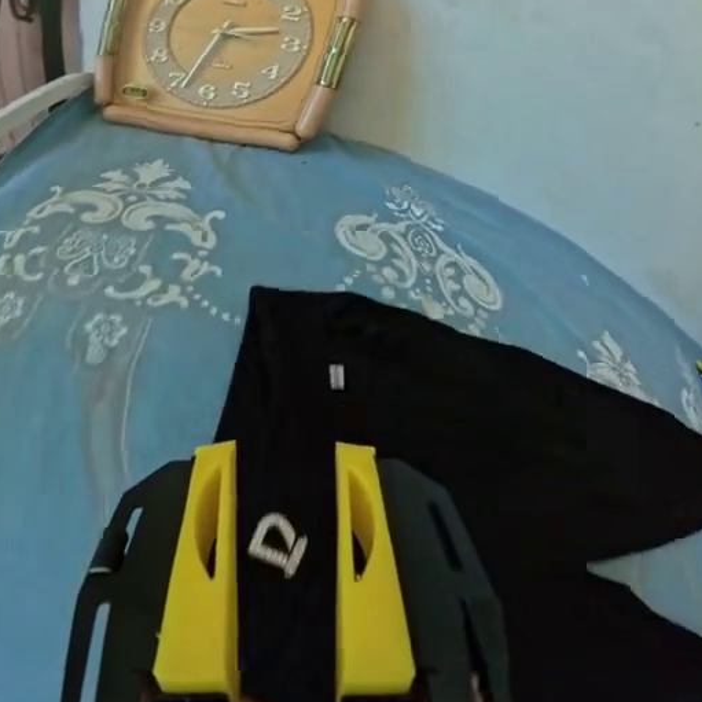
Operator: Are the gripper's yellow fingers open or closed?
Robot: Open
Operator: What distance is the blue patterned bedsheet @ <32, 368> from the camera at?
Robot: Looks like 10.4in.
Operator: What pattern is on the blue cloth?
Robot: White floral scrollwork
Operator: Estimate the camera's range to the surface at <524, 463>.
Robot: Somewhere near 14.6in.
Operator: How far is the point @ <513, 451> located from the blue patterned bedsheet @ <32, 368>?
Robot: About 18.2in, straight-line.
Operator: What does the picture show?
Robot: A gripper with yellow fingers is over a black garment on a blue patterned cloth, with a clock near the wall behind it.
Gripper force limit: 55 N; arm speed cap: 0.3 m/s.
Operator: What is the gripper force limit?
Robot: The gripper force limit is 55 N.
